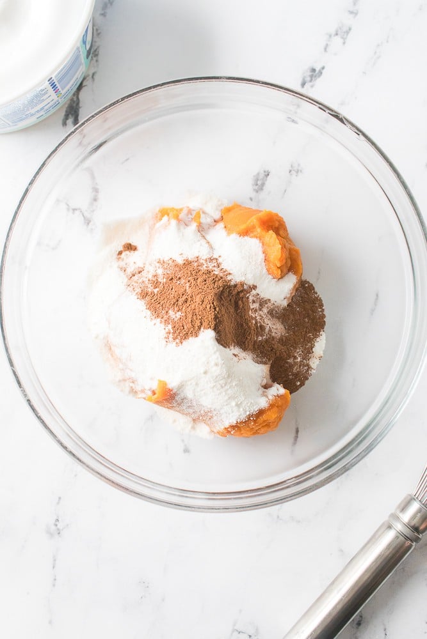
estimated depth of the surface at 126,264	46.7 cm
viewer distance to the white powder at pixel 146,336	43.2 cm
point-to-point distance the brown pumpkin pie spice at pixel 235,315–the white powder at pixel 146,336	5.1 cm
